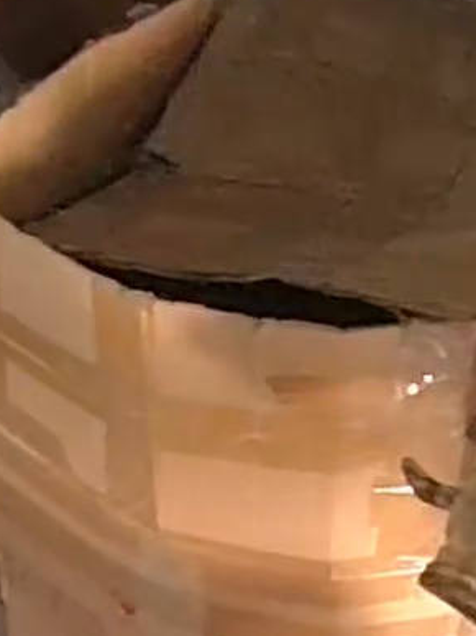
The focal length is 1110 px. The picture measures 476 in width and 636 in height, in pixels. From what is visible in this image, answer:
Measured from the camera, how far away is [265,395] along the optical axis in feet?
2.22

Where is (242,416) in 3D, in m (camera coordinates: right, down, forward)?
(0.003, 0.060, 0.688)

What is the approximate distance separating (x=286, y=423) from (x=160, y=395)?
0.08m

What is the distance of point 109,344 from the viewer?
687mm

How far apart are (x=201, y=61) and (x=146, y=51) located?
101mm

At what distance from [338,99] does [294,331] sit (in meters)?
0.44

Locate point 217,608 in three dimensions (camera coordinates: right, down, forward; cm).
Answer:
(-1.3, 20.0, 78.6)

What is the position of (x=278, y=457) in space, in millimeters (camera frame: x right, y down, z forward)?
(26, 87, 700)

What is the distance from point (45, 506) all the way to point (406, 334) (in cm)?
36.6

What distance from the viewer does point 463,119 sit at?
98.0cm

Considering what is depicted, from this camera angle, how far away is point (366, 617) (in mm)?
771

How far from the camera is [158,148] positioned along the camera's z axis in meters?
1.01

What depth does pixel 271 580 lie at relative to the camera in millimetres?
762

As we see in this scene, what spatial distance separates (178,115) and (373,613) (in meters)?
0.49

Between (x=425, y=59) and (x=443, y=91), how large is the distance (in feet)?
0.15

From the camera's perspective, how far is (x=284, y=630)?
79.7cm

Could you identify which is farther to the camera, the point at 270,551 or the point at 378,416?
the point at 270,551

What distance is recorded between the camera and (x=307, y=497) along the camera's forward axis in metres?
0.71

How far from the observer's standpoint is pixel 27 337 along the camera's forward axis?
795 mm
